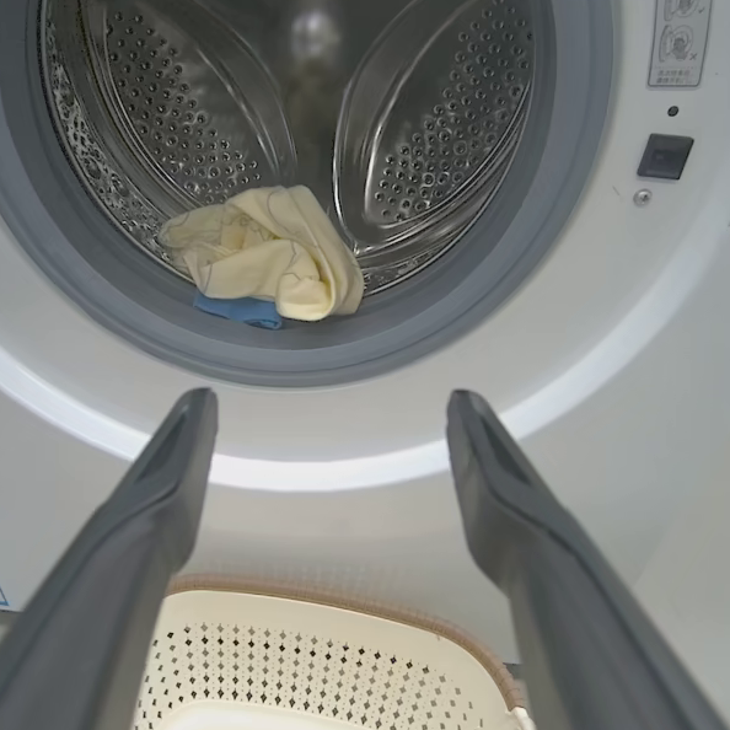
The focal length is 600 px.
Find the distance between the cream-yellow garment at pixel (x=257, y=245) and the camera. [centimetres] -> ~41.7 centimetres
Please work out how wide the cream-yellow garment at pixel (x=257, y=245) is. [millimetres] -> ~101 millimetres
